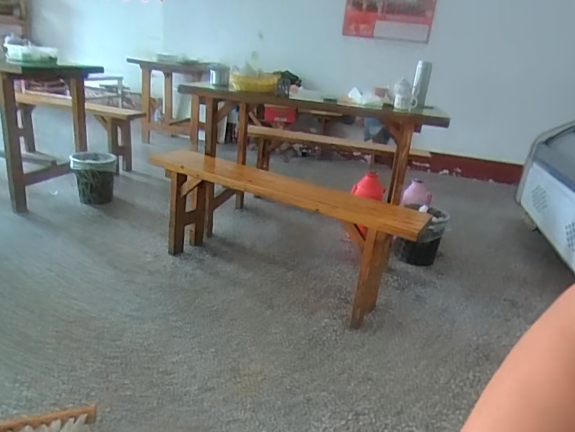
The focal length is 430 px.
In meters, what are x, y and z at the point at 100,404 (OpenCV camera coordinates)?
(-0.499, 0.502, 1.140)

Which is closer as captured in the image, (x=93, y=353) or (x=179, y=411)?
(x=179, y=411)

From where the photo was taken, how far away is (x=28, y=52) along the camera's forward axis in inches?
83.34

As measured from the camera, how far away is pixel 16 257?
1783 millimetres

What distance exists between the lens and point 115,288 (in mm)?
1665

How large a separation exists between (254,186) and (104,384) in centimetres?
85.1

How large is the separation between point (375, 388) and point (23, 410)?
38.22 inches

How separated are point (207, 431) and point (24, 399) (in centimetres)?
49.4

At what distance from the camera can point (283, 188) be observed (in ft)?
5.265

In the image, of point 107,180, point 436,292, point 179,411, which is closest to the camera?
point 179,411

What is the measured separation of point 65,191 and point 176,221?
103.1 centimetres

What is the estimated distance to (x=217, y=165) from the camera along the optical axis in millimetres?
1871

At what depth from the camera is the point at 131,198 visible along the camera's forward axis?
266.1 cm

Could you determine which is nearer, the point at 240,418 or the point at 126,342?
the point at 240,418

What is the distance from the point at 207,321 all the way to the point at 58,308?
0.524 metres

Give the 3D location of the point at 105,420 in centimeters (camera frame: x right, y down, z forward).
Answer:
(-46.4, 52.1, 108.9)

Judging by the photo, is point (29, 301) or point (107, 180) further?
point (107, 180)

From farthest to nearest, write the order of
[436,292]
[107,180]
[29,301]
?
[107,180] > [436,292] > [29,301]

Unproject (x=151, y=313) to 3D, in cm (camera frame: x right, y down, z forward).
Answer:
(-49.2, 35.1, 154.5)

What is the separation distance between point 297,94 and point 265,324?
41.98 inches

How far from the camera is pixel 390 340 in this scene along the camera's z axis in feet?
5.051

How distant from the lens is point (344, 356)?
1440 millimetres

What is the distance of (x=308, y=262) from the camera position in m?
2.068
